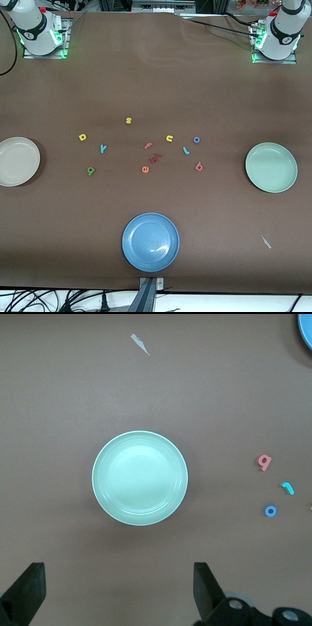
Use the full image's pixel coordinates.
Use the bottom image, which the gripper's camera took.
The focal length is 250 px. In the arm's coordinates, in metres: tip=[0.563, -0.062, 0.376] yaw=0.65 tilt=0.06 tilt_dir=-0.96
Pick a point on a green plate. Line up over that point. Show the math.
Green plate: at (139, 478)
Spot straight below the gripper: (131, 476)
Gap right in the picture ≈ 0.016 m
Gap up in the picture ≈ -0.005 m
Picture right, in the arm's axes = (cos(yaw), sin(yaw)) = (cos(0.65), sin(0.65)) = (0.796, 0.605)
Picture up, in the arm's axes = (-sin(yaw), cos(yaw)) = (-0.605, 0.796)
Move = gap right · picture right + gap up · picture up = 0.016 · (0.796, 0.605) + (-0.005) · (-0.605, 0.796) = (0.016, 0.006) m
Target = tip + move = (0.563, -0.062) + (0.016, 0.006) = (0.579, -0.056) m
Distance to move = √(0.016² + 0.006²) = 0.017 m
Lined up already (within 0.02 m)? 0.017 < 0.02, so yes
